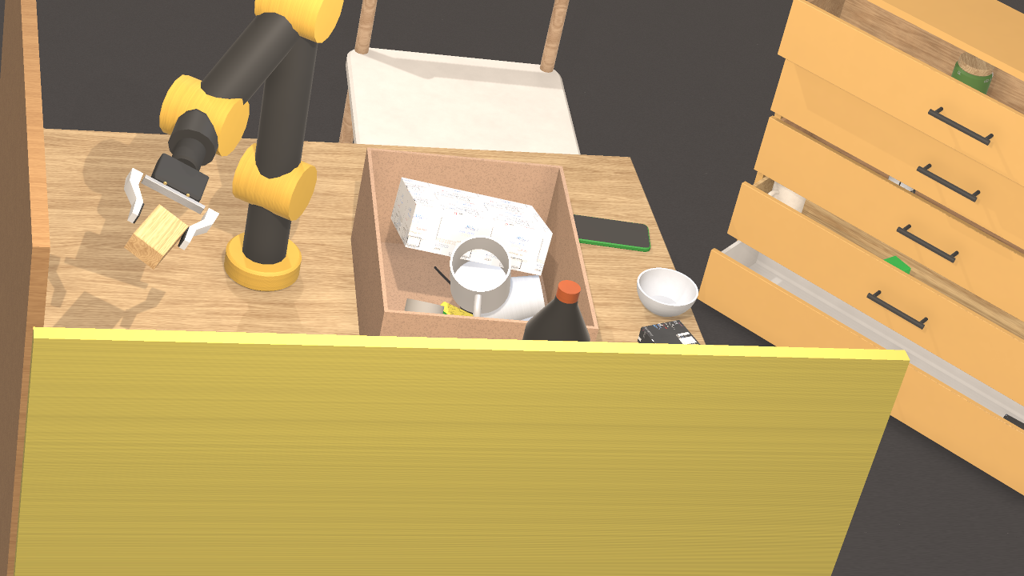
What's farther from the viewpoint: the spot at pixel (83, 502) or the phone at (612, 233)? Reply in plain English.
Depth comparison of the spot at pixel (83, 502) and the phone at (612, 233): the farther is the phone at (612, 233).
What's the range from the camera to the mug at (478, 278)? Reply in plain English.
From the lens, the mug at (478, 278) is about 3.31 meters away.
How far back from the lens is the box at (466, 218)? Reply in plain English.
In this image, the depth of the box at (466, 218) is roughly 3.27 meters.
